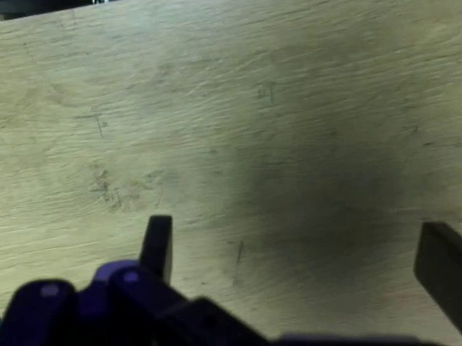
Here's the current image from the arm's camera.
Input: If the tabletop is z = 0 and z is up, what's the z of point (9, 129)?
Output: 0.0 inches
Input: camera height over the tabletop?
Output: 13.0 inches
